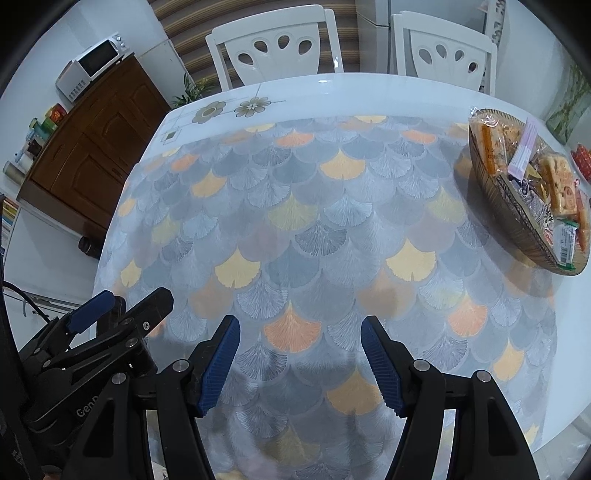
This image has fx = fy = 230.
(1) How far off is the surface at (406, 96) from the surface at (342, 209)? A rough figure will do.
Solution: About 32 centimetres.
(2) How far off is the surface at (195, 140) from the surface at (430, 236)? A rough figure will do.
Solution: About 43 centimetres.
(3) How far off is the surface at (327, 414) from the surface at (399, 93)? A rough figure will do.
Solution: About 53 centimetres.
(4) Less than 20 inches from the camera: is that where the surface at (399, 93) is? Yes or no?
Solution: yes
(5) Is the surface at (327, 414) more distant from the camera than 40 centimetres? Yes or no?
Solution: no
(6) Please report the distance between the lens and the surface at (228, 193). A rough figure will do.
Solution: Looks like 29 centimetres.
